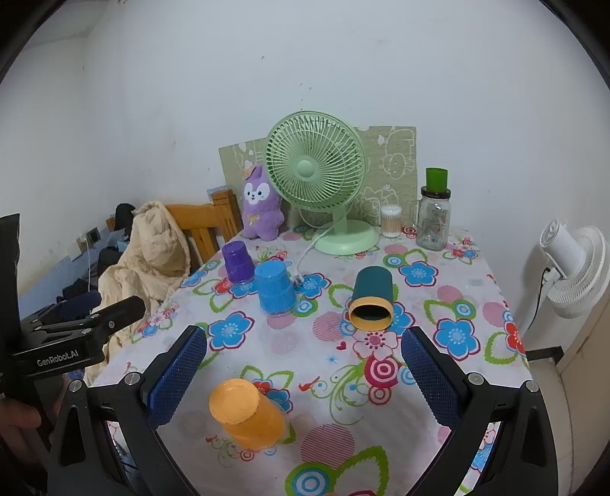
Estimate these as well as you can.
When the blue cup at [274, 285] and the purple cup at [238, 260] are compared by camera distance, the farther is the purple cup.
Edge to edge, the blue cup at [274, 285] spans 5.8 centimetres.
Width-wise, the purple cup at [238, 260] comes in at 5.8 centimetres.
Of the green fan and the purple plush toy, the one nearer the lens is the green fan.
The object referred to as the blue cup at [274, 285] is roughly 9.3 centimetres long.
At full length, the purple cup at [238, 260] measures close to 9.3 centimetres.
